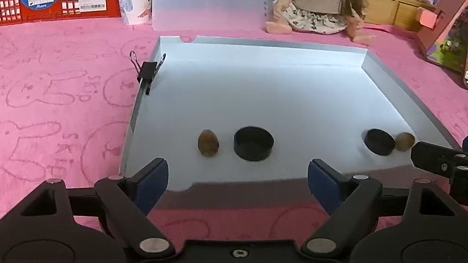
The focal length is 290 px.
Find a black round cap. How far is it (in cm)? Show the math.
Location: (253, 143)
Edges: (233, 139), (271, 148)
Size in the image = √((271 - 233)² + (148 - 139)²) = 39 px
Real size ≈ 3.3 cm
Depth = focal length · real size / size in the image = 290 · 3.3 / 39 = 24.5 cm
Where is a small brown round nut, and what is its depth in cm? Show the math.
Location: (208, 145)
Edges: (208, 129), (208, 156)
Size in the image = 156 - 129 = 27 px
Real size ≈ 2.2 cm
Depth = focal length · real size / size in the image = 290 · 2.2 / 27 = 23.6 cm
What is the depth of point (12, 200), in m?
0.158
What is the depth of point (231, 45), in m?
0.364
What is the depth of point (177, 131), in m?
0.250
